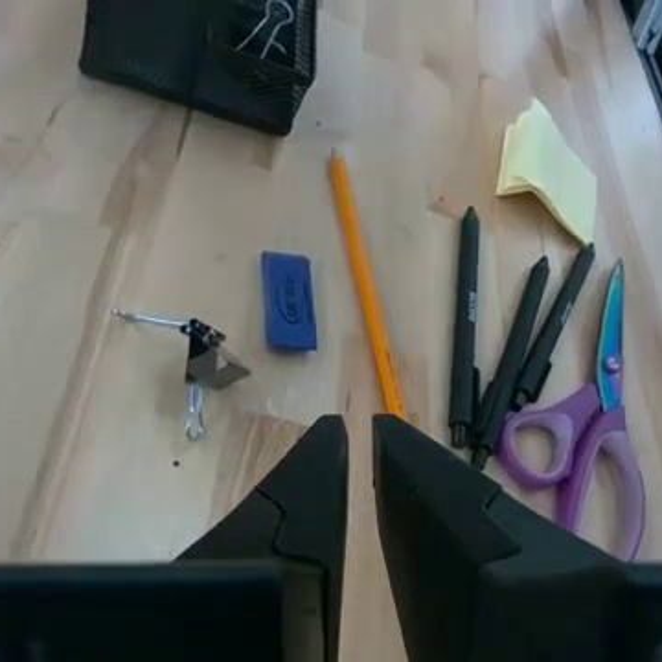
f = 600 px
1. Grasp planning: width of the blue eraser (m)? Answer in a sentence.
To grasp the blue eraser, the gripper must open about 0.021m.
2. Please report the distance between the lens and the purple-handled scissors. Report lengths in m. Answer in a sentence.
The photo places the purple-handled scissors at a depth of 0.282m.
3. What depth does the camera see the blue eraser at (m)? Answer in a sentence.
The blue eraser has a depth from the camera of 0.248m.
